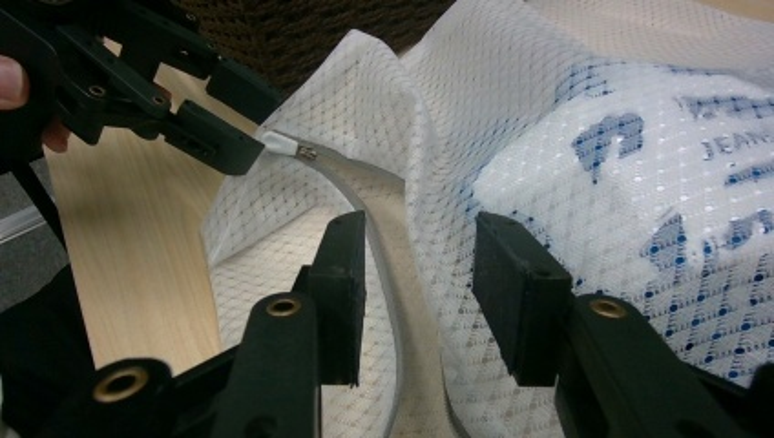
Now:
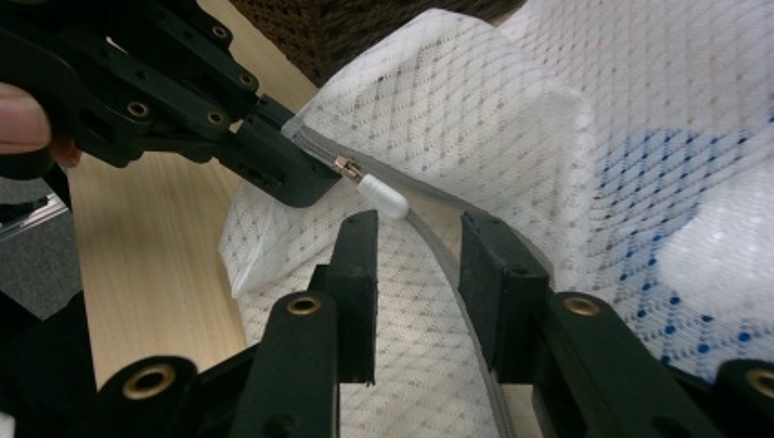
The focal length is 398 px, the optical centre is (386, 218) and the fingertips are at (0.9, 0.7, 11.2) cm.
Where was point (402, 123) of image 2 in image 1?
[340, 121]
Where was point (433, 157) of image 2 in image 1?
[360, 143]
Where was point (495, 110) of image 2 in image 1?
[391, 109]
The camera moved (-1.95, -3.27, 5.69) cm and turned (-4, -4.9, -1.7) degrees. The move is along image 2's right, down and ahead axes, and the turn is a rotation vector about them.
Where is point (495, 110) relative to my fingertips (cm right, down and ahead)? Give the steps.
Match in image 1: (391, 109)
Lens distortion: small
With the camera's turn undone = (391, 109) rotated by (4, 4.9, 1.7) degrees = (429, 79)
Shift in x = 429 - 495 = -66 px
Pixels from centre = 429 - 386 = 43 px
Depth = (focal length × move right - pixels from centre × move ahead) / shift = (398 × (-1.95) - 43 × 5.69) / (-66) = (-776.1 - 244.67) / (-66) = -1020.77 / (-66) = 15.5 cm
Right of the camera = (x - centre x) × depth / focal length = (495 - 386) × 15.5 / 398 = 4.2 cm
Down from the camera = (y - centre y) × depth / focal length = (110 - 218) × 15.5 / 398 = -4.2 cm
From the fingertips = (right, down, depth) - fingertips = (4.2, -4.2, 15.5) - (0.9, 0.7, 11.2) = (3.3, -4.9, 4.3) cm
Between the fingers? no
